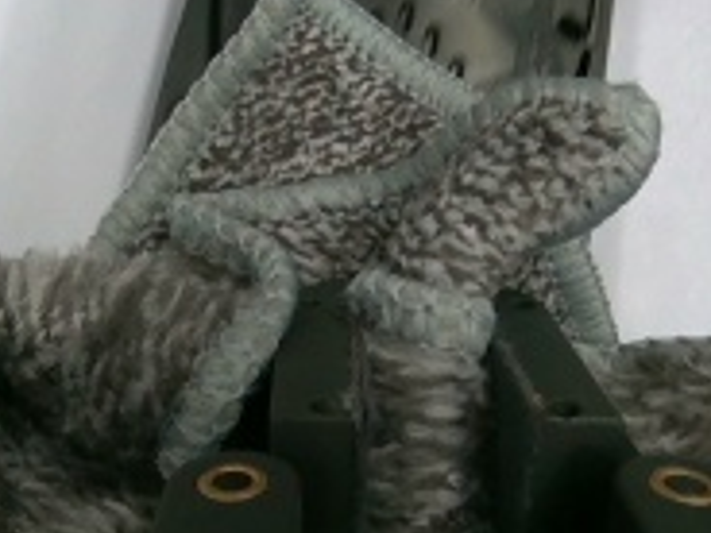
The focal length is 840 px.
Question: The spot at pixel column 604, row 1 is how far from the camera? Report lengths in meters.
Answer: 0.139 meters.

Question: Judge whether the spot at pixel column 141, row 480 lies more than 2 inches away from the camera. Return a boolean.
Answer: True

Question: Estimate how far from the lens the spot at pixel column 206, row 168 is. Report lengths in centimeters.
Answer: 10.1 centimeters.

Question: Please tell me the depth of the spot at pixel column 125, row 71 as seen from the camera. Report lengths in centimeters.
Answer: 16.0 centimeters.

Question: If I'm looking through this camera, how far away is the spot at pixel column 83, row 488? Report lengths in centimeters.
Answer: 9.0 centimeters.

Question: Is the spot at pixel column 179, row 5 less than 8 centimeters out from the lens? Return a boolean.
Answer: False

